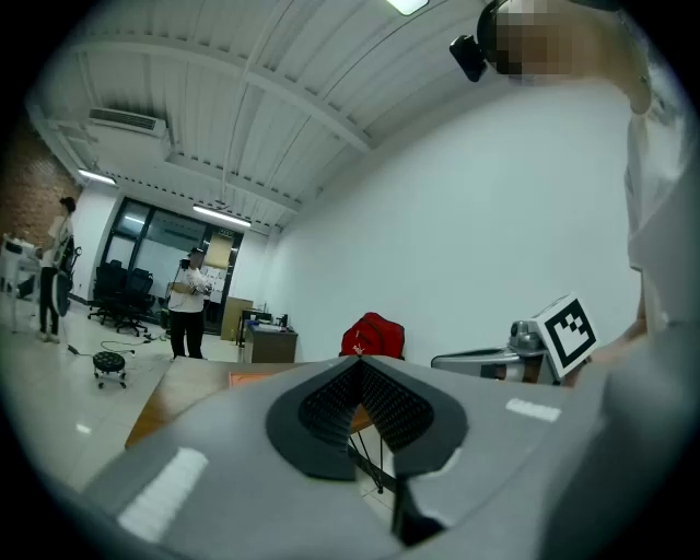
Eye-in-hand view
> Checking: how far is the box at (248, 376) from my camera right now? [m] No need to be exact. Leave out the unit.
0.45
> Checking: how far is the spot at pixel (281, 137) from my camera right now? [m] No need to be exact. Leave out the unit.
1.55
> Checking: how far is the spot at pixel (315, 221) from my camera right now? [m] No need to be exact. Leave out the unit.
2.14
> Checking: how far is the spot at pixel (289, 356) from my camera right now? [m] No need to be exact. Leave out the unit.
1.65
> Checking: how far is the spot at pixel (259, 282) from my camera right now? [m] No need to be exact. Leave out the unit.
3.51
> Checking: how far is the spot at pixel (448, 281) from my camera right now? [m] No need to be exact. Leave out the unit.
0.72
